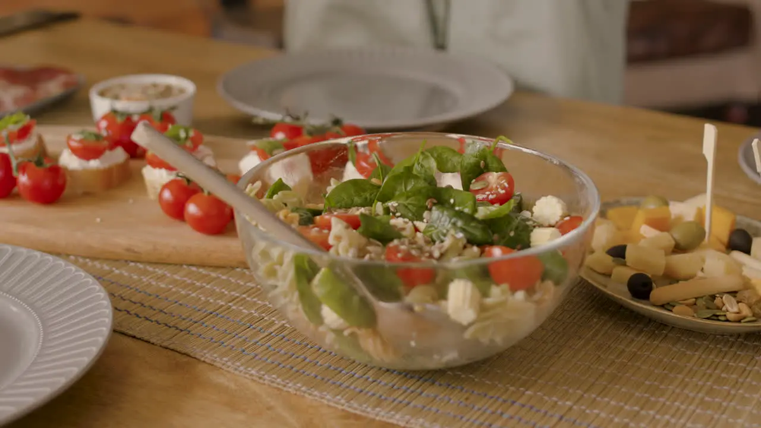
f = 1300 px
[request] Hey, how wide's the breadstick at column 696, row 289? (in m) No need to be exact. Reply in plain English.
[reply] To fit around the breadstick at column 696, row 289, the fingers should spread 0.01 meters.
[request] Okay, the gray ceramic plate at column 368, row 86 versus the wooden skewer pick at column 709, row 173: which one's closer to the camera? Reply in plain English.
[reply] In the comparison between the gray ceramic plate at column 368, row 86 and the wooden skewer pick at column 709, row 173, the closer to the camera is the wooden skewer pick.
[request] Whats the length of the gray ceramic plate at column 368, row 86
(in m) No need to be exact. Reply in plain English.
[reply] Measured along its longest side, the gray ceramic plate at column 368, row 86 is about 0.29 meters.
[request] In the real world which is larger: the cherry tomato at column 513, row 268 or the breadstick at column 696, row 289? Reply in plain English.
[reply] Comparing the cherry tomato at column 513, row 268 and the breadstick at column 696, row 289, the one that measures more along its longest axis is the breadstick.
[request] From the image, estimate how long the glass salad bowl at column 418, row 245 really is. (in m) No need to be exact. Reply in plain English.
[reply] Lengthwise, the glass salad bowl at column 418, row 245 comes in at around 0.20 meters.
